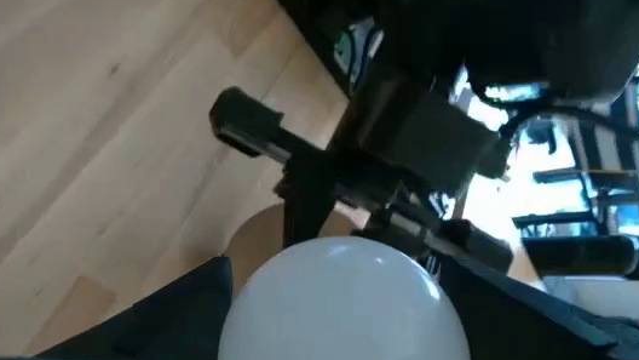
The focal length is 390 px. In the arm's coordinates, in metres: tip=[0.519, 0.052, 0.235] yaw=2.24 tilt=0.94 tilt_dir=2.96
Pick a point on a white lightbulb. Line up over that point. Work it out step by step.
White lightbulb: at (344, 331)
Going straight down, the gripper lands at: (340, 271)
Offset right in the picture ≈ -0.016 m
Offset up in the picture ≈ -0.014 m
Picture right, in the arm's axes = (cos(yaw), sin(yaw)) = (cos(2.24), sin(2.24)) = (-0.620, 0.784)
Picture up, in the arm's axes = (-sin(yaw), cos(yaw)) = (-0.784, -0.620)
Move = offset right × picture right + offset up × picture up = -0.016 × (-0.620, 0.784) + (-0.014) × (-0.784, -0.620) = (0.021, -0.004) m
New position = tip + move = (0.519, 0.052) + (0.021, -0.004) = (0.540, 0.048) m
Distance to move = √(0.021² + (-0.004)²) = 0.021 m
Lined up before moving (within 0.02 m)? 0.021 ≥ 0.02, so no
